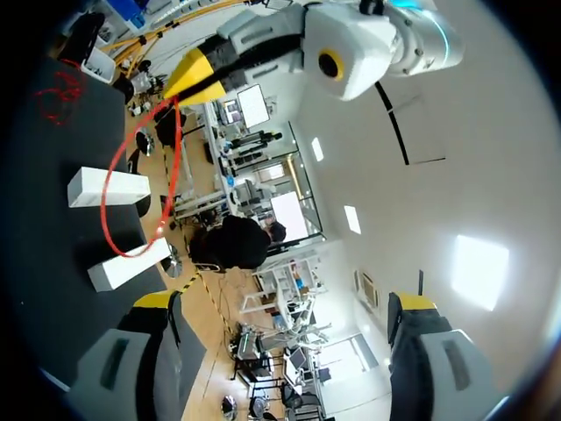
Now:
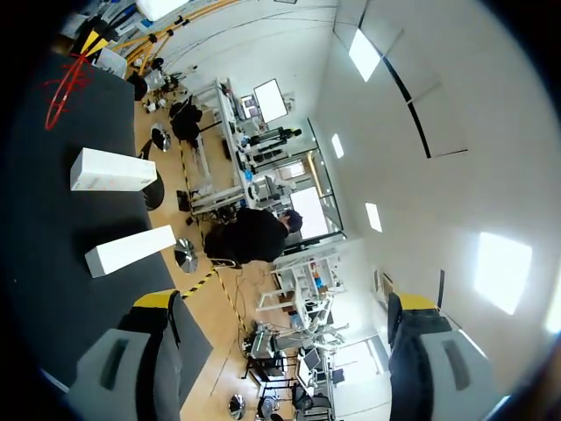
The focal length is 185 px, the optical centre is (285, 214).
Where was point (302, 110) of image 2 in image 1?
[284, 113]
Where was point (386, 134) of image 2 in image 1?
[365, 140]
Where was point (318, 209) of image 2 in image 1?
[298, 212]
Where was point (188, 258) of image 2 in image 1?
[172, 263]
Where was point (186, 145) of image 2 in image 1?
[169, 149]
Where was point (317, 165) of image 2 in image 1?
[297, 167]
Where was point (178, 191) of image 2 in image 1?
[161, 196]
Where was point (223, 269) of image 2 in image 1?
[207, 273]
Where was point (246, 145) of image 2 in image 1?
[228, 150]
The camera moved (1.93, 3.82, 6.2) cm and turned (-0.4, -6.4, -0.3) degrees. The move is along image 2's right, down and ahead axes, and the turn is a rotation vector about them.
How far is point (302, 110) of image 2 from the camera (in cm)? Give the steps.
Same point in image 1: (284, 113)
Lens distortion: too large to triangulate
Depth ≈ 494.0 cm
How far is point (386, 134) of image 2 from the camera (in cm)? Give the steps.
Same point in image 1: (365, 140)
Lens distortion: too large to triangulate
Depth ≈ 206.8 cm
